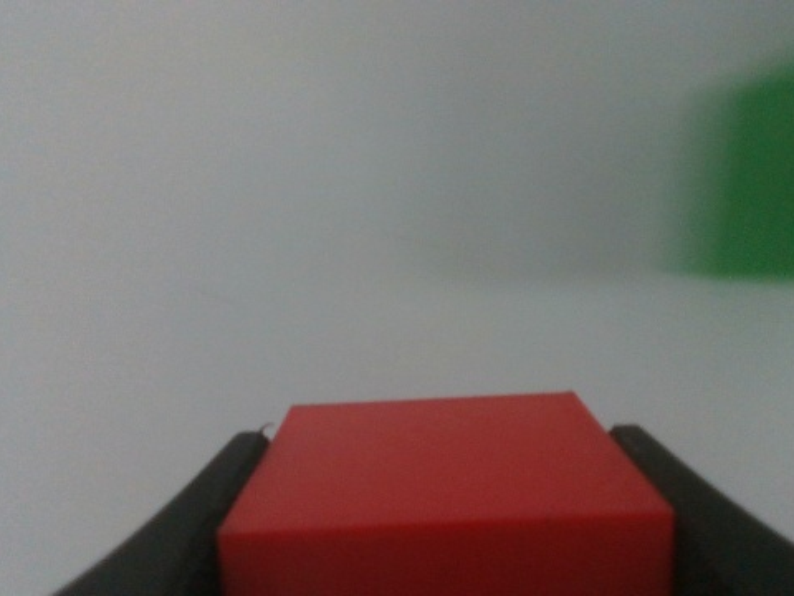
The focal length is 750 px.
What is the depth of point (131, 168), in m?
0.203
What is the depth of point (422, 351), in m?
0.211
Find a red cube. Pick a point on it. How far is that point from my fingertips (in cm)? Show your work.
Where the fingertips would meet: at (445, 482), depth ≈ 11.9 cm
Red cube: at (463, 495), depth ≈ 9.8 cm
Forward = object depth - fingertip depth = 9.8 - 11.9 = -2.1 cm
Right of the fingertips ≈ 0.2 cm
Down from the fingertips ≈ -0.3 cm
Total distance = √(forward² + right² + down²) = √((-2.1)² + 0.2² + (-0.3)²) = 2.1 cm
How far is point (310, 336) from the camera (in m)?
0.209
